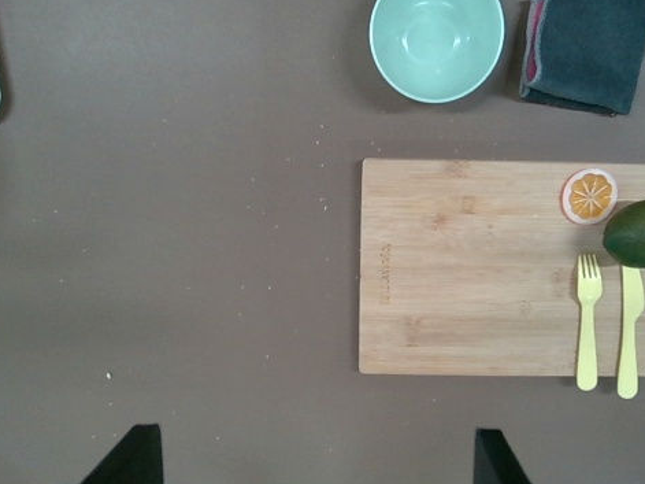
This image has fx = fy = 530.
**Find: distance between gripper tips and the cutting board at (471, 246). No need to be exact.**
0.42m.

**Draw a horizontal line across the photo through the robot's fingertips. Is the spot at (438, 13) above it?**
Yes.

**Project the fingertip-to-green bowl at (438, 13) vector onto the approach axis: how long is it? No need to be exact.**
0.36m.

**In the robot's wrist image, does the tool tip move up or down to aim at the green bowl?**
Up.

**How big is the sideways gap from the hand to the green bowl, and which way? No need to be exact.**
Right: 0.09m.

